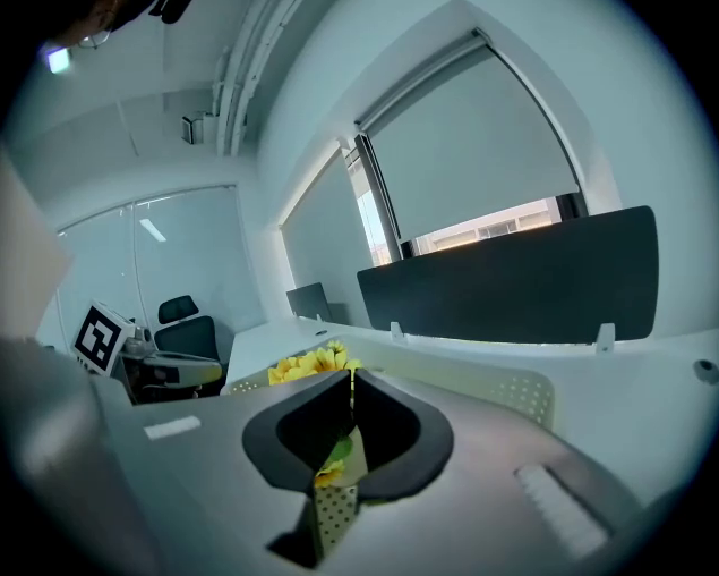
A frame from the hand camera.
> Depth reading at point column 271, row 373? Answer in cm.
18.9 cm
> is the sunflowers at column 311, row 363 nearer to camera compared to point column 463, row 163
yes
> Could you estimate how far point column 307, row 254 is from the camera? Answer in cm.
137.3 cm
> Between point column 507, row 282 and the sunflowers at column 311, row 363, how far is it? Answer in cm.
37.9 cm
